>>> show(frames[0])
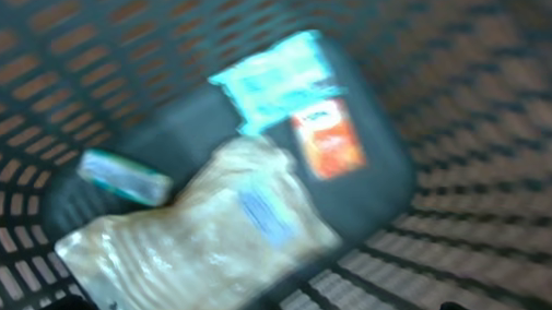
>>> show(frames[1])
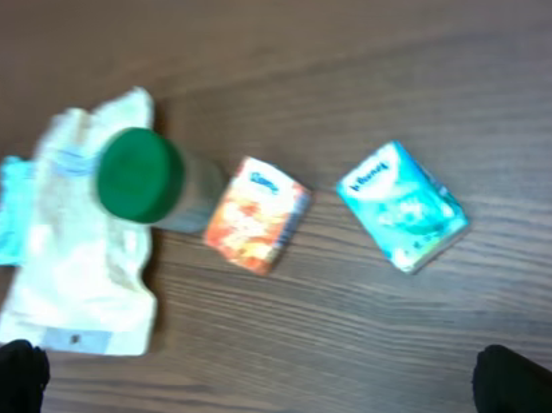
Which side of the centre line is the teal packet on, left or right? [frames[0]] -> left
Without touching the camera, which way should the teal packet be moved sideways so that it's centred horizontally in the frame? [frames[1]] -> left
